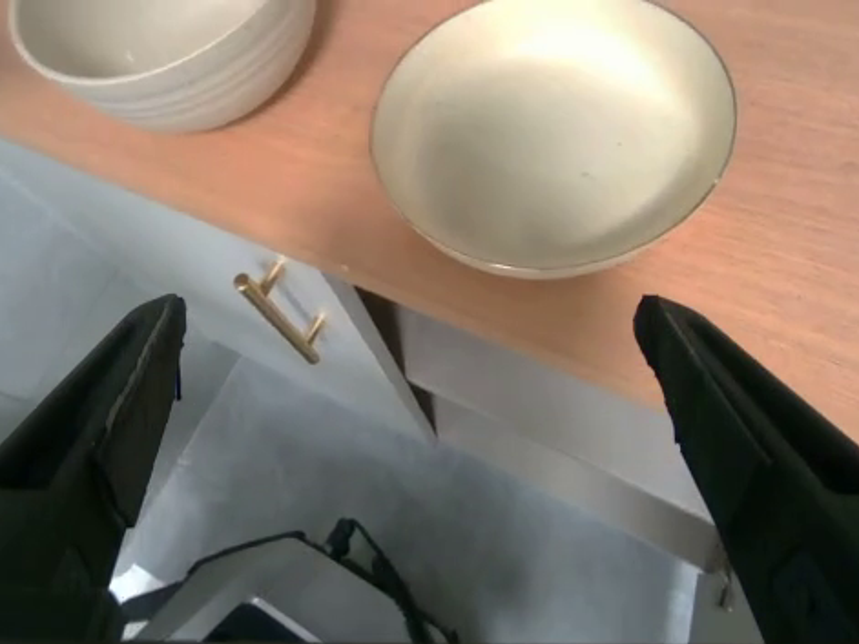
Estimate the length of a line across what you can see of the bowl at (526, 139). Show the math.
True span ≈ 13.7 cm
Opposite edges: (371, 139), (732, 139)
Span in pixels = 732 - 371 = 361 px
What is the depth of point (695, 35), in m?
0.24
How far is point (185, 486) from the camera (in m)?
1.06
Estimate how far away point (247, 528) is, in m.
1.01
